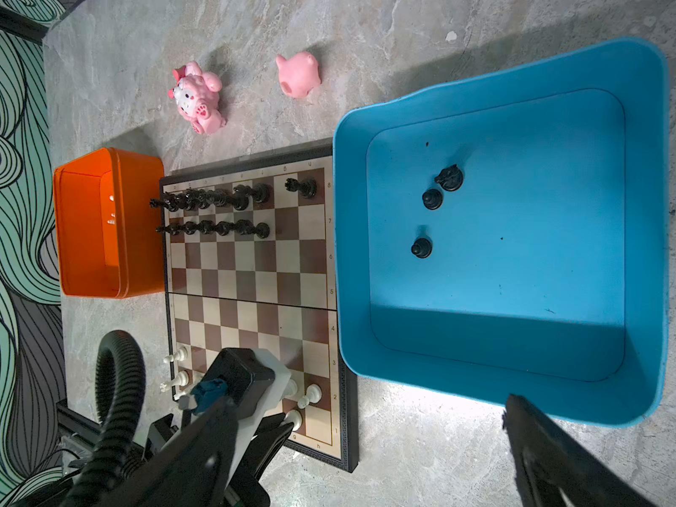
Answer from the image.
Comparing how far pixel x=587, y=279 and pixel x=113, y=358 are from the camera, the nearer is pixel x=113, y=358.
Comparing how far pixel x=460, y=307 and the blue tray near x=643, y=220 are from the camera, the nearer is the blue tray near x=643, y=220.
Comparing how far pixel x=668, y=393 and pixel x=88, y=320 are from the camera, the nearer is pixel x=668, y=393.
Comparing how far pixel x=34, y=173 and pixel x=342, y=380 are from the camera, the nearer is pixel x=342, y=380.
distance from pixel x=587, y=279 to the blue tray near x=643, y=220 is roughly 50 mm
